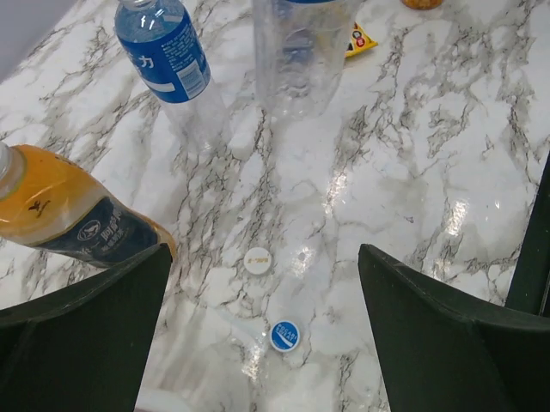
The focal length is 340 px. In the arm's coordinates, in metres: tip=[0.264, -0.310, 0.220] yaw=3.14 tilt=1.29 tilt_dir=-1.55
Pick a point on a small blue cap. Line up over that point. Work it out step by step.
Small blue cap: at (285, 334)
Spot straight below the gripper: (291, 311)
Gap right in the image ≈ -0.004 m
Gap up in the image ≈ -0.022 m
Image right, in the arm's axes = (cos(yaw), sin(yaw)) = (cos(3.14), sin(3.14)) = (-1.000, 0.002)
Image up, in the arm's axes = (-sin(yaw), cos(yaw)) = (-0.002, -1.000)
Move = gap right × image right + gap up × image up = -0.004 × (-1.000, 0.002) + (-0.022) × (-0.002, -1.000) = (0.004, 0.022) m
Goal = tip + move = (0.264, -0.310) + (0.004, 0.022) = (0.268, -0.288) m
Length of the move = √(0.004² + 0.022²) = 0.022 m
Lined up before the move (within 0.02 m)? 0.022 ≥ 0.02, so no
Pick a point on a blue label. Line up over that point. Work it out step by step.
Blue label: at (170, 63)
Spot straight below the gripper: (291, 311)
Gap right in the image ≈ -0.088 m
Gap up in the image ≈ 0.182 m
Image right, in the arm's axes = (cos(yaw), sin(yaw)) = (cos(3.14), sin(3.14)) = (-1.000, 0.002)
Image up, in the arm's axes = (-sin(yaw), cos(yaw)) = (-0.002, -1.000)
Move = gap right × image right + gap up × image up = -0.088 × (-1.000, 0.002) + 0.182 × (-0.002, -1.000) = (0.088, -0.182) m
Goal = tip + move = (0.264, -0.310) + (0.088, -0.182) = (0.352, -0.492) m
Length of the move = √(0.088² + (-0.182)²) = 0.202 m
Lined up before the move (within 0.02 m)? 0.202 ≥ 0.02, so no
